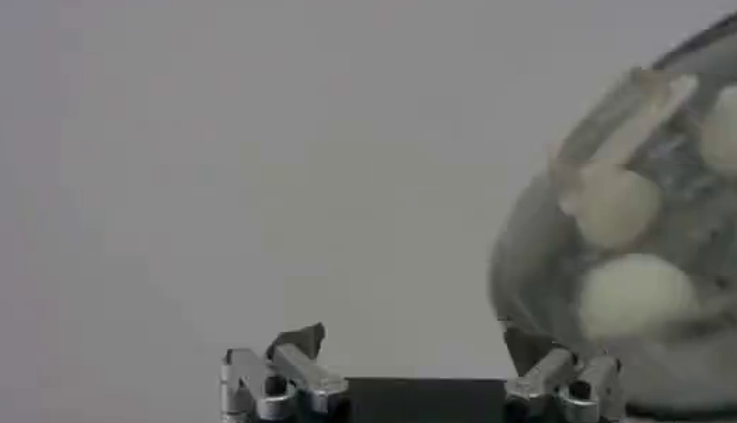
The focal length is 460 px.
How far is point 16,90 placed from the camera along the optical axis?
0.55 m

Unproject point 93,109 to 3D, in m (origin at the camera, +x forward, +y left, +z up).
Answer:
(0.547, 0.316, 0.116)

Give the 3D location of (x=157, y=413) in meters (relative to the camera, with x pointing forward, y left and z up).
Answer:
(0.587, 0.265, -0.255)

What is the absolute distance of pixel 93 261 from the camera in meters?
0.56

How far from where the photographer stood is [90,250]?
0.56 m

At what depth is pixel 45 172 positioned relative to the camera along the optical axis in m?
0.56

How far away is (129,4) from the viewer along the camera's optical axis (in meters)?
0.54

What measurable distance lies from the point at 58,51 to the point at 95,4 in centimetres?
6.8

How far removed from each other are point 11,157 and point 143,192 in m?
0.15

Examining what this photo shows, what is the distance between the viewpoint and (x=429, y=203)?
22.09 inches

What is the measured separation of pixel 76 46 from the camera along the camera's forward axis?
1.786ft

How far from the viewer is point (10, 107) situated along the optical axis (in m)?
0.55

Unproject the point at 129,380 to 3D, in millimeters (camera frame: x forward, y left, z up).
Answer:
(581, 295, -210)

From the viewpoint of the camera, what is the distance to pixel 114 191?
55.5 cm
